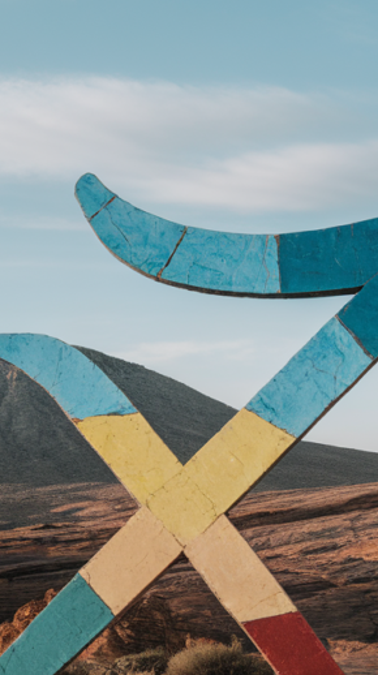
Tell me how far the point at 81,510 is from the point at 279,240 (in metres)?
46.7

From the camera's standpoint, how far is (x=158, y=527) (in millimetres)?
7455

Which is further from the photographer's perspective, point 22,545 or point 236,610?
point 22,545

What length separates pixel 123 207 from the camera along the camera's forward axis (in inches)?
328

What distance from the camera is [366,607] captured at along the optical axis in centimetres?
2145

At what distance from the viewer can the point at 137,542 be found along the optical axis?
24.5 ft

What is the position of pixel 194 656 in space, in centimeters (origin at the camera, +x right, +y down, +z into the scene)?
(8, 574, 1449)

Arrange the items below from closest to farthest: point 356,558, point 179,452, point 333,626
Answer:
point 333,626 < point 356,558 < point 179,452

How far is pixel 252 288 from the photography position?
7627 mm

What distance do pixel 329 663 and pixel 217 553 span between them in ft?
4.47

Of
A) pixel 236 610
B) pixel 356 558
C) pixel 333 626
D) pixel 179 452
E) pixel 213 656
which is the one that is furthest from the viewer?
pixel 179 452

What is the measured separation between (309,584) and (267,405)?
17.1 meters

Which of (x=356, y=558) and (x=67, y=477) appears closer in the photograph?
(x=356, y=558)

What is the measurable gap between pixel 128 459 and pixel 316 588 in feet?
54.4

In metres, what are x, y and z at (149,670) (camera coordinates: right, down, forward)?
(-0.78, 6.28, 15.19)

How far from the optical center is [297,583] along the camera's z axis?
2295cm

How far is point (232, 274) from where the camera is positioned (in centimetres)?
773

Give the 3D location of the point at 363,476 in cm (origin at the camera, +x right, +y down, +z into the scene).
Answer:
(1509, 1197, 7065)

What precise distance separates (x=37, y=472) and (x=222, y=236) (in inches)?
2683

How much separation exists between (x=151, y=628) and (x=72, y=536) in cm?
1338

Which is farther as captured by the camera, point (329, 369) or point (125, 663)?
point (125, 663)

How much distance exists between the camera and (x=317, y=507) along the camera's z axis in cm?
3175

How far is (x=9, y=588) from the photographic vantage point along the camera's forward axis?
23.6 meters
